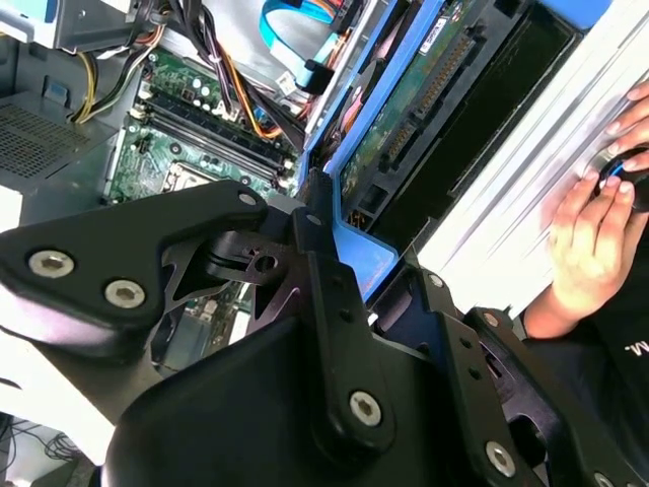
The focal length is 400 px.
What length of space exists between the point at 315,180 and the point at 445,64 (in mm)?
57

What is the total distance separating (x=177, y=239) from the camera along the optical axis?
8.4cm

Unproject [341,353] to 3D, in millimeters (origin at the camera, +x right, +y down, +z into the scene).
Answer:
(3, 20, 72)

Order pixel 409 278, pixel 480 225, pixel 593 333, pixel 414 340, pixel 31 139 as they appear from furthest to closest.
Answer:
pixel 593 333 > pixel 480 225 > pixel 31 139 > pixel 409 278 > pixel 414 340

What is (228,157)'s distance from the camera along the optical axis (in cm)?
39.8

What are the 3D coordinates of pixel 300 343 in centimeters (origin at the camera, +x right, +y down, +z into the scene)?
(-0.4, 2.0, 7.9)

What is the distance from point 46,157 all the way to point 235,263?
0.971 ft

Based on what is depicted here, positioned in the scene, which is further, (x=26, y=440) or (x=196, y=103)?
(x=26, y=440)

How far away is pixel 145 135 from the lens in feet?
1.283

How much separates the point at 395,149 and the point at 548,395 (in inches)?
3.05

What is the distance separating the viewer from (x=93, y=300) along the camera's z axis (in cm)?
6.3

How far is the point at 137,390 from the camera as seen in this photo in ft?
0.213

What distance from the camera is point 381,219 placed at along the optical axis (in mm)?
133

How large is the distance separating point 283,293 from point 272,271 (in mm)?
12

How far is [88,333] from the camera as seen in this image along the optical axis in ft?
0.203

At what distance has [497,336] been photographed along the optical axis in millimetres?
111

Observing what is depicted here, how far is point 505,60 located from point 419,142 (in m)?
0.031

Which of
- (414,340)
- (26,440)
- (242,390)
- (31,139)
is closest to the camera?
(242,390)

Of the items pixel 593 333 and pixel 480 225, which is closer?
pixel 480 225

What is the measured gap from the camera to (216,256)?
0.103m

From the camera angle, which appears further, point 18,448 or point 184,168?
point 18,448

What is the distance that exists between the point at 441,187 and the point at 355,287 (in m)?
0.053

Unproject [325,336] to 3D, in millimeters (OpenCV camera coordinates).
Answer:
(0, 18, 74)
